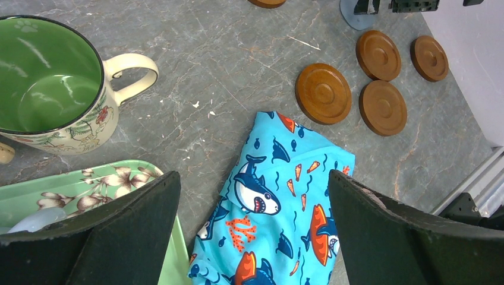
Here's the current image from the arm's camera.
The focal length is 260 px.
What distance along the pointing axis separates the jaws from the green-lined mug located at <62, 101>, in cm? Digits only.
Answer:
14.6
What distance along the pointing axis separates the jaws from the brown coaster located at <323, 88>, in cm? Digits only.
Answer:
27.1
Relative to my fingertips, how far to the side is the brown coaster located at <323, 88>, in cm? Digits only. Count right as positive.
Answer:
+11.9
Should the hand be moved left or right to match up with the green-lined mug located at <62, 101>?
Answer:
left
